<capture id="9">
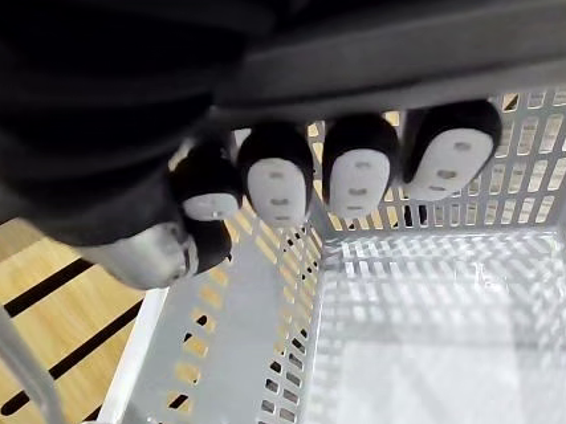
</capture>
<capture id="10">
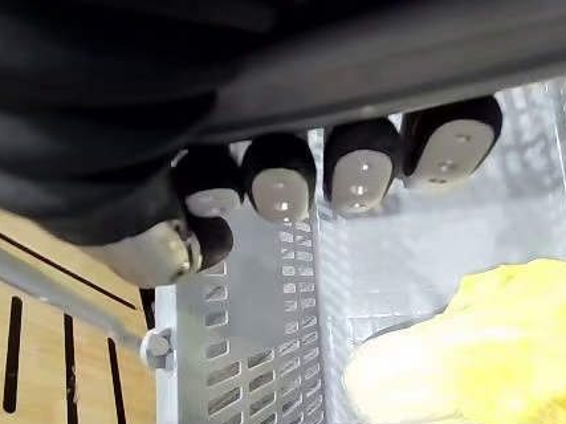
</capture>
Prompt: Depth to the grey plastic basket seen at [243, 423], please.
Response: 0.233 m

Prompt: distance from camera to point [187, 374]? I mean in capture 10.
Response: 0.197 m

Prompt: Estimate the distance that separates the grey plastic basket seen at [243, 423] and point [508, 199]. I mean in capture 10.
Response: 0.261 m

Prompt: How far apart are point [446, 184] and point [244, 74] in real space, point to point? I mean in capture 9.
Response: 0.050 m

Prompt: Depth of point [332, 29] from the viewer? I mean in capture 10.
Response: 0.064 m

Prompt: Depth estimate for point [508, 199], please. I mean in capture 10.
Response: 0.322 m

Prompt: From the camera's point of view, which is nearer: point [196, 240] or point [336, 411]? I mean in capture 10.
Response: point [196, 240]

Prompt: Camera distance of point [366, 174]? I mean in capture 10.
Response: 0.086 m

